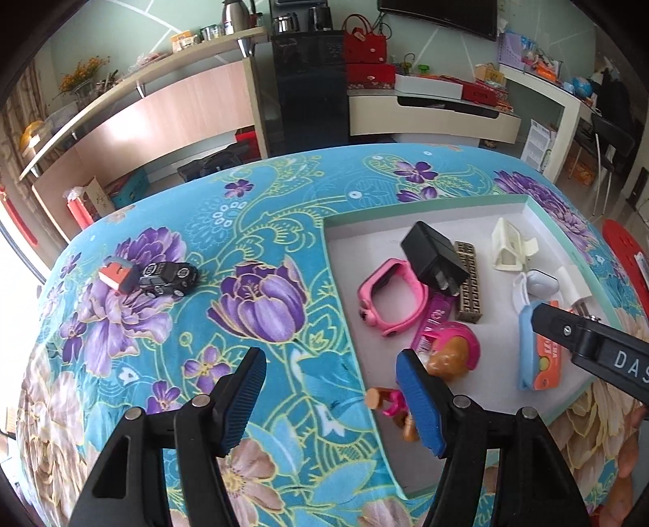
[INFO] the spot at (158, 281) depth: 20.3cm
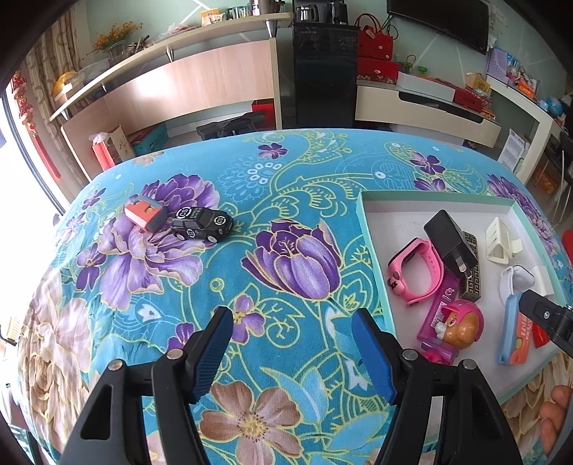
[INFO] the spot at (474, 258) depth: 14.2cm
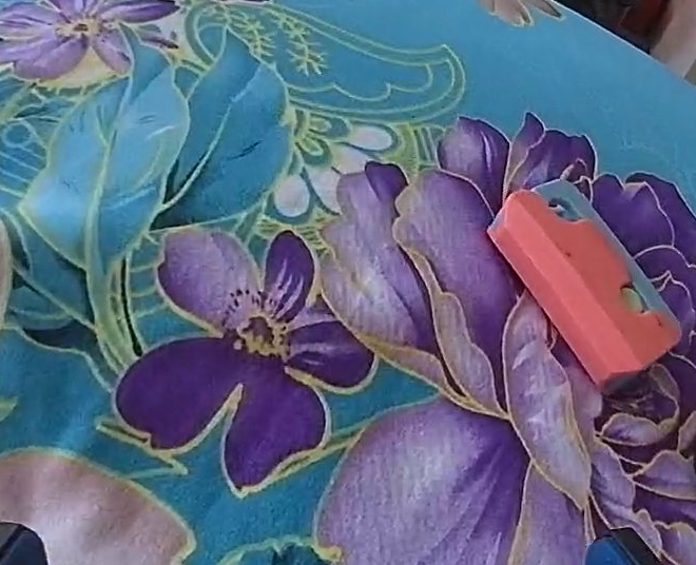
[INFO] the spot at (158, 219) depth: 17.6cm
